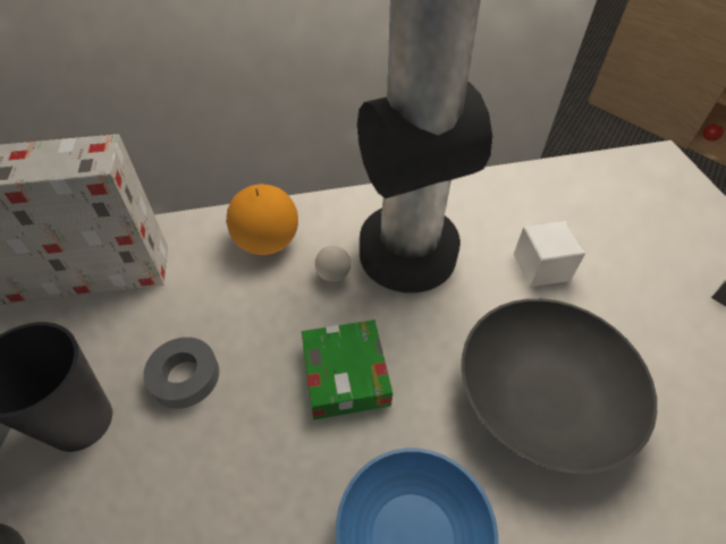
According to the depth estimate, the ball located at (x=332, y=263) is 0.538 m from the camera.
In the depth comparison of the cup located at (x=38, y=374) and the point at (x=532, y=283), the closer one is the cup located at (x=38, y=374).
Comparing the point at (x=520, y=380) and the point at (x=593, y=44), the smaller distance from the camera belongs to the point at (x=520, y=380).
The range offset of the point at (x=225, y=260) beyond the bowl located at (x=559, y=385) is 0.098 m.
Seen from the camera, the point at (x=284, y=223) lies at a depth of 0.547 m.
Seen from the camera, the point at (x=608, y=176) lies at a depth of 0.683 m.
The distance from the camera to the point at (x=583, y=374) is 0.493 m.
